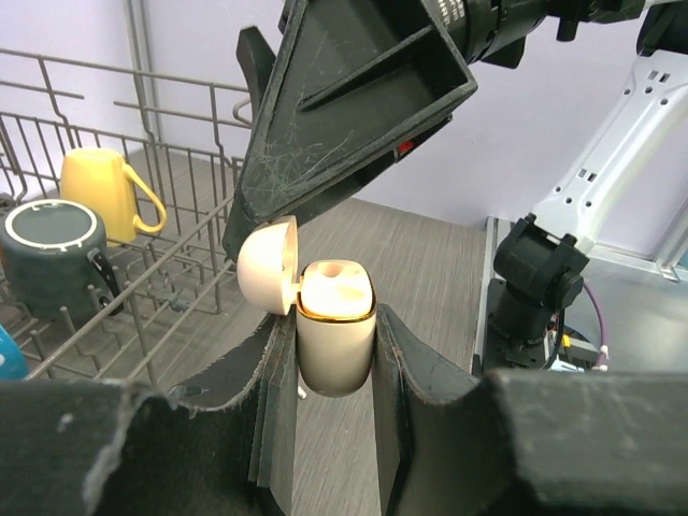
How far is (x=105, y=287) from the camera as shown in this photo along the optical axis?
40.4 cm

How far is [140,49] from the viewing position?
802mm

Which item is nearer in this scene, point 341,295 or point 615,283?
point 341,295

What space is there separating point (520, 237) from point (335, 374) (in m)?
0.392

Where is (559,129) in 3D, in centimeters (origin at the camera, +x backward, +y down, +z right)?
(-66.7, -20.9, 34.1)

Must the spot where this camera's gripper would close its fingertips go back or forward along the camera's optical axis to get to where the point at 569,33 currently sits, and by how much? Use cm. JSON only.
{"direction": "forward", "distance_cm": 8.5}

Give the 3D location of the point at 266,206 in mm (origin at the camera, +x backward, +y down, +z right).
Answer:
(-117, -15, -22)

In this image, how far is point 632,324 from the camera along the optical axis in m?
0.570

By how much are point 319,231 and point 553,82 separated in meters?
0.422

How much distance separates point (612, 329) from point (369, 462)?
1.283ft

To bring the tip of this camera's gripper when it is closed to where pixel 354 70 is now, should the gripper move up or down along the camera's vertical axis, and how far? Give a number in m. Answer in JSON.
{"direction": "up", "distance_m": 0.078}

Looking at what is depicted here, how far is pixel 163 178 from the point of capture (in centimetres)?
76.1

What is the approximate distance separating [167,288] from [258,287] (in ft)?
1.457

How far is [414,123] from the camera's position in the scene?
0.424ft

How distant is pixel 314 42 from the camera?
0.130 meters

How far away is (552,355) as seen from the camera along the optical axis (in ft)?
1.601

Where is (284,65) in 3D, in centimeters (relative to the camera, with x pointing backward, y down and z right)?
(-12.4, -5.8, -1.8)

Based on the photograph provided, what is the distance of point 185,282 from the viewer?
0.525m

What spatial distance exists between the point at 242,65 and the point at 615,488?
0.237 m

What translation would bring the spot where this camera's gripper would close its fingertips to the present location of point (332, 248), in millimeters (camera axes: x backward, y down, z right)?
(-490, -36, -16)

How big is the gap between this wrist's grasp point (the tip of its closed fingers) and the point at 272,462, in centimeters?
7.0

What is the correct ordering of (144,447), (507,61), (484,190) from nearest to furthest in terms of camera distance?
(144,447) < (507,61) < (484,190)

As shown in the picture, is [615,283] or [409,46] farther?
[615,283]

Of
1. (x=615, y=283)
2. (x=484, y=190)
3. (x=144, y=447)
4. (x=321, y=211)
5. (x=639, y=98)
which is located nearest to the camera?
(x=144, y=447)

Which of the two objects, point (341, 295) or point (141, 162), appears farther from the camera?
point (141, 162)

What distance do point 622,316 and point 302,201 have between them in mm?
614

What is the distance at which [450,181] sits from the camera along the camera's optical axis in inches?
29.88
